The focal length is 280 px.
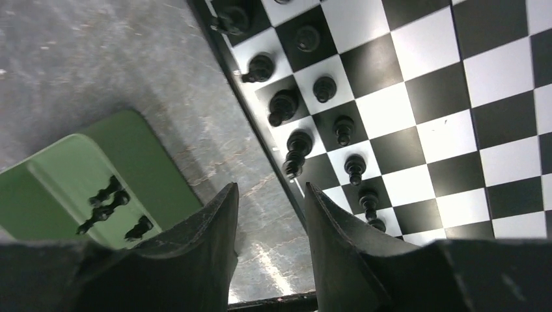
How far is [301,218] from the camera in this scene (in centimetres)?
24.7

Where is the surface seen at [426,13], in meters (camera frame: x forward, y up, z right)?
(0.156, 0.080, 0.085)

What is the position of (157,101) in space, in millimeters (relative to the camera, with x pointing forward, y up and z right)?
(239, 48, -100)

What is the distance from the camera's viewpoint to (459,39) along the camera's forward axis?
15.8cm

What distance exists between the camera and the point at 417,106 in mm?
181

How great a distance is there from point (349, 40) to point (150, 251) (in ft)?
0.523

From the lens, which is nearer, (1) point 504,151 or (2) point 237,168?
(1) point 504,151

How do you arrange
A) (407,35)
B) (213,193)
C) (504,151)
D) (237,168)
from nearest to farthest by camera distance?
(407,35) < (504,151) < (237,168) < (213,193)

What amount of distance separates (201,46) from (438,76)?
0.162 meters

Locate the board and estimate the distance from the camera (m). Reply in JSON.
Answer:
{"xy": [442, 84], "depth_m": 0.171}

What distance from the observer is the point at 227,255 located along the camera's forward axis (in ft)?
0.379

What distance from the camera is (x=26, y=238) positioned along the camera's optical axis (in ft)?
0.955

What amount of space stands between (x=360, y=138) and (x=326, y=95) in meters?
0.046

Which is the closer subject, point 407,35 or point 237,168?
point 407,35

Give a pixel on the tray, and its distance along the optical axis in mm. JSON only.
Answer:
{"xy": [59, 181], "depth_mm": 315}

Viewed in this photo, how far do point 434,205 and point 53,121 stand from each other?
1.163ft

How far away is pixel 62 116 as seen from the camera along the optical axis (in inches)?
10.57

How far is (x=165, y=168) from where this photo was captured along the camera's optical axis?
0.254 metres

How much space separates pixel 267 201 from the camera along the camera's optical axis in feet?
0.876
